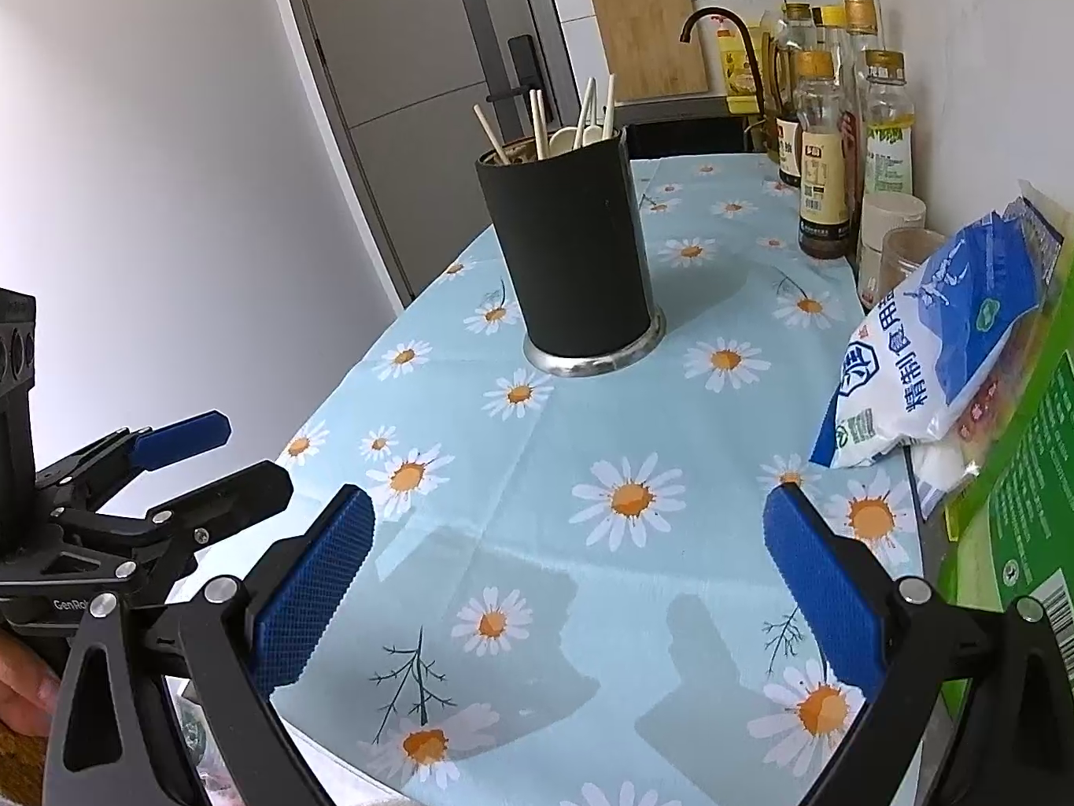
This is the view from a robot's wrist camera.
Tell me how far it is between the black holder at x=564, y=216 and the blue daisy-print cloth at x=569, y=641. 245mm
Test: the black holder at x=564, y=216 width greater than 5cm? yep
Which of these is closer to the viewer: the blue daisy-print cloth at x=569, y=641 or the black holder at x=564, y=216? the blue daisy-print cloth
